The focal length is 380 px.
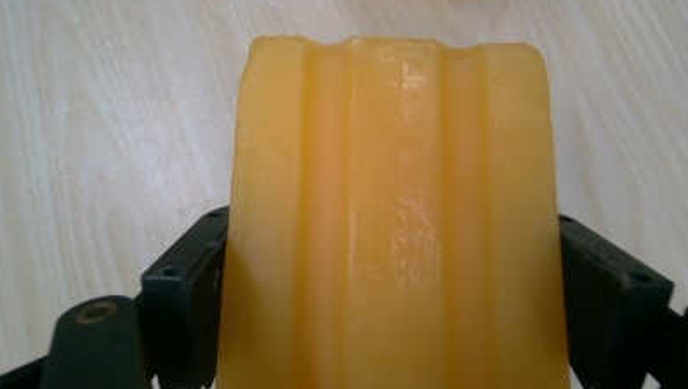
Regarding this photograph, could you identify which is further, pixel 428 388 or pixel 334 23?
pixel 334 23

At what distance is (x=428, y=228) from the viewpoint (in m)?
0.073

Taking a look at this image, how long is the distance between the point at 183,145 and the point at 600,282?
143 millimetres

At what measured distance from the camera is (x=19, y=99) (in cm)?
15.3

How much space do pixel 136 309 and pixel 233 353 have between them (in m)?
0.019

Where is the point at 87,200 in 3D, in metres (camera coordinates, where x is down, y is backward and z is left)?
(0.002, -0.147, 0.100)

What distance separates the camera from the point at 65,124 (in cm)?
15.2

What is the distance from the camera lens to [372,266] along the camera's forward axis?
7.2cm

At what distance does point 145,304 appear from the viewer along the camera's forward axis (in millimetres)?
63

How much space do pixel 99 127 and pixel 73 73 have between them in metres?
0.027

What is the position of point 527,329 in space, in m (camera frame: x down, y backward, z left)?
(0.026, -0.073, -0.036)

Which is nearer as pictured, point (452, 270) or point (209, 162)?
point (452, 270)

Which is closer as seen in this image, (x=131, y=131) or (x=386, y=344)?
(x=386, y=344)

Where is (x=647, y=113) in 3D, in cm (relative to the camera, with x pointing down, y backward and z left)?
(-3.4, -15.7, -12.7)

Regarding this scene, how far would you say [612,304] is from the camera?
63mm

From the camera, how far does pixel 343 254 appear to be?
72mm

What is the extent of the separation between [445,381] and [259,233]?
0.150 feet

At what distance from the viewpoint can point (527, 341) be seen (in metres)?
0.073

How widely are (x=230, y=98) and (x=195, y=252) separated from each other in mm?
101

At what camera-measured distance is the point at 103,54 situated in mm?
157

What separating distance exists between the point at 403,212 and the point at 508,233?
2.2cm
